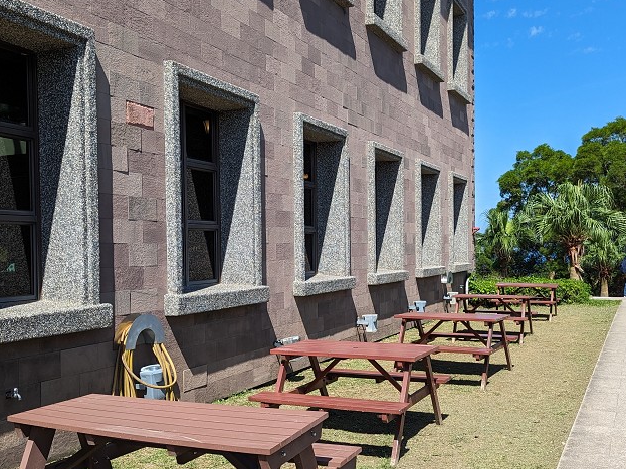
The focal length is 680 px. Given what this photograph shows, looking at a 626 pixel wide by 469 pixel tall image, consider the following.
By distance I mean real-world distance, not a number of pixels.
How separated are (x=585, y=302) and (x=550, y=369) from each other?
1101 centimetres

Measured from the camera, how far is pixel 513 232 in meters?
23.1

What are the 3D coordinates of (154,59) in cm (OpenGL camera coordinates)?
(-136, 150, -582)

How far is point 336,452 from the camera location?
12.4 feet

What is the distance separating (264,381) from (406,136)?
245 inches

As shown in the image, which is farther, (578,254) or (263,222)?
(578,254)

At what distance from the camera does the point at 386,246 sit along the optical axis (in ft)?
39.3

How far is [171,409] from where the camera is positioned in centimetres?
371

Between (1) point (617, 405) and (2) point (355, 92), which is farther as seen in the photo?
(2) point (355, 92)

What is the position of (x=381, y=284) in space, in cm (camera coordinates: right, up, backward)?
(108, -81, -1105)

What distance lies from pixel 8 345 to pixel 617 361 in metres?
7.94

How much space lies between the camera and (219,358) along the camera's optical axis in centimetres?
666

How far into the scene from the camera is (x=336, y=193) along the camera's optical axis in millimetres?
9578

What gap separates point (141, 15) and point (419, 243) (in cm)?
824

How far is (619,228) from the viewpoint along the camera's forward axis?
76.4ft

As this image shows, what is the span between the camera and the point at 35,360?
14.8 feet

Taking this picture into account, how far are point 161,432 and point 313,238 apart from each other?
21.7 feet

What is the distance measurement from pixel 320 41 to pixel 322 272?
10.3ft

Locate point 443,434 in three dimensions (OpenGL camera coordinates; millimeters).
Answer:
(1085, -1671, -5774)

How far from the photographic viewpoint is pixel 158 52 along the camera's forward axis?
5.87 m

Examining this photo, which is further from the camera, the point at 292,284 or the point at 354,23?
the point at 354,23

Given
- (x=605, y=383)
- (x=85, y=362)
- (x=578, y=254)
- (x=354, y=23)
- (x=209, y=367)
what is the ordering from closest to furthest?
(x=85, y=362), (x=209, y=367), (x=605, y=383), (x=354, y=23), (x=578, y=254)

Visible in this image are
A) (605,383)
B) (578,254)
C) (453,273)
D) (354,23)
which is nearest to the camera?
(605,383)
